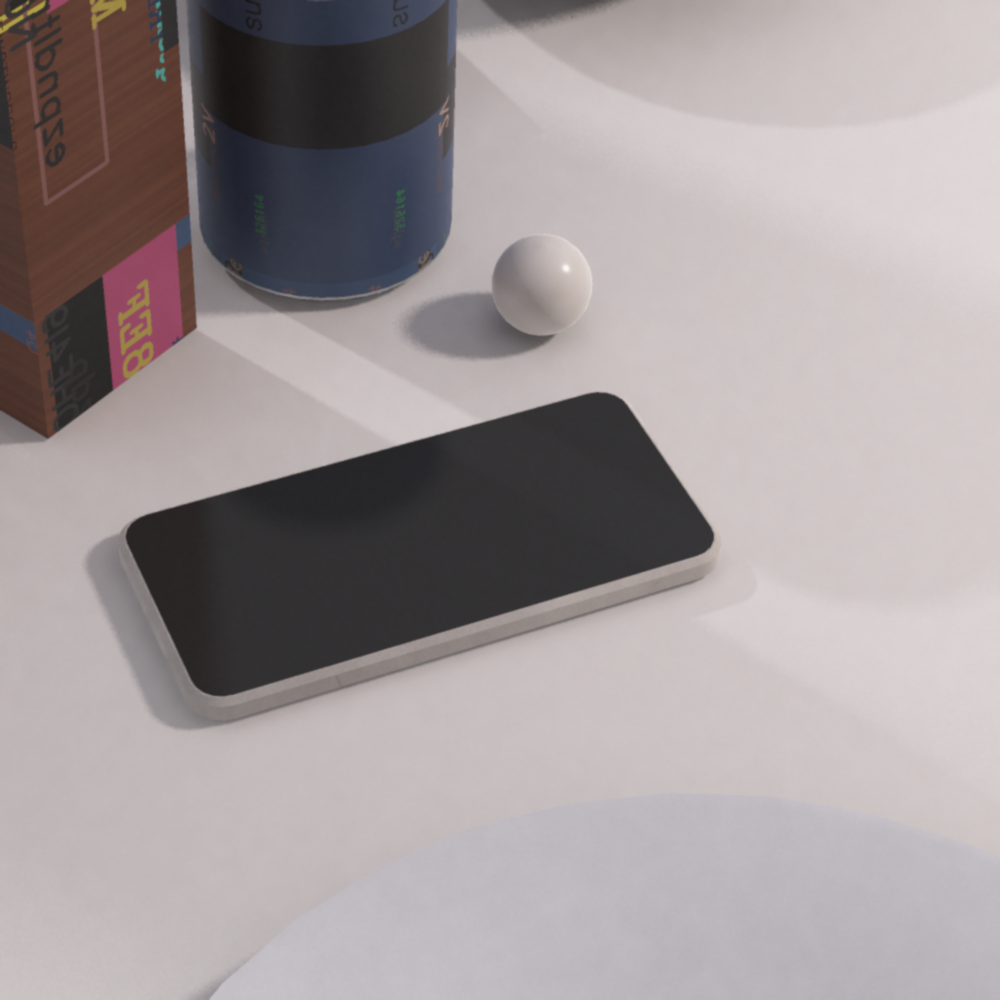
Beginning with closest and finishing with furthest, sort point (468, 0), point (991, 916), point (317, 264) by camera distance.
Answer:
1. point (991, 916)
2. point (317, 264)
3. point (468, 0)

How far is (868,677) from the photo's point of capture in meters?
0.666

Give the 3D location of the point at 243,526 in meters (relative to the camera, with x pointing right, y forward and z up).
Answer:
(-0.066, 0.685, -0.007)

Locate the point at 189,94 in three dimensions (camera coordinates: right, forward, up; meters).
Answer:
(-0.097, 0.831, 0.127)

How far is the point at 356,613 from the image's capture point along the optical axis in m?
0.665

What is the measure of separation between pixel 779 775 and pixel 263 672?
0.420 feet

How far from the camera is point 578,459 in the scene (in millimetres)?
707

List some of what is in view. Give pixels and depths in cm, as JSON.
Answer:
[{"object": "ball", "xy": [541, 284], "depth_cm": 73.4}]

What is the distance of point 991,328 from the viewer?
2.504 ft

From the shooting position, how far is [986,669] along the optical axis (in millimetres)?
669

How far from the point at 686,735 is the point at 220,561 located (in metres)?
0.127

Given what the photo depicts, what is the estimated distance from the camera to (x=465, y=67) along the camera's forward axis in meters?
0.846

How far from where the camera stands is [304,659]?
0.653 m

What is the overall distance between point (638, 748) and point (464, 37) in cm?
30.1

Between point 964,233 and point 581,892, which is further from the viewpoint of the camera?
point 964,233

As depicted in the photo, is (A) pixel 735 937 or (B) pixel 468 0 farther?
(B) pixel 468 0

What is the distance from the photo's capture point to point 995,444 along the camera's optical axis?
0.729 m

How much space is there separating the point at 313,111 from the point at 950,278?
0.650ft
